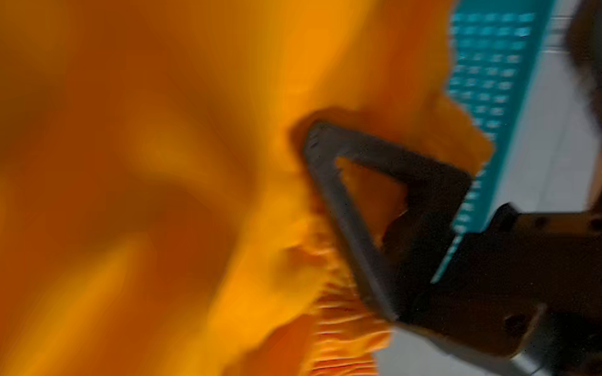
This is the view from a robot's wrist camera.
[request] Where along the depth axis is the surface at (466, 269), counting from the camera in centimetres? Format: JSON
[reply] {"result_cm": 18.1}
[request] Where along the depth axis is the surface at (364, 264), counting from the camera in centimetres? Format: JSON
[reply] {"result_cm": 17.2}
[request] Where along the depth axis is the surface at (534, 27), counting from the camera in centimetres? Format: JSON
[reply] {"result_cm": 42.1}
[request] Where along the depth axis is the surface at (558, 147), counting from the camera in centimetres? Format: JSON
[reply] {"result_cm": 72.1}
